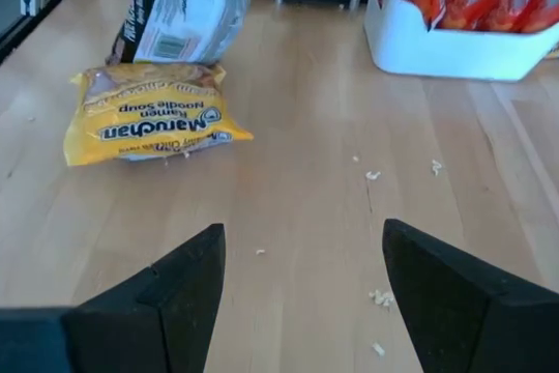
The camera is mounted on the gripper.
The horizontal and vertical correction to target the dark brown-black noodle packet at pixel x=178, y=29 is 9.0 cm left and 8.1 cm up.
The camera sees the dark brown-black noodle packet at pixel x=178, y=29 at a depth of 29.7 cm.
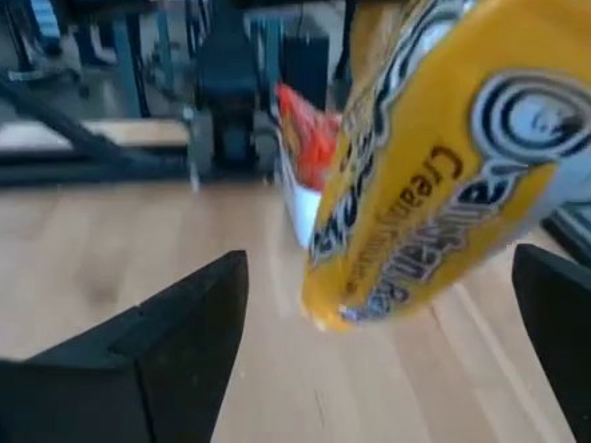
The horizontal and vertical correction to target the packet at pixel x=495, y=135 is 1.5 cm right and 4.1 cm up.
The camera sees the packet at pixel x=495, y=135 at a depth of 7.0 cm.
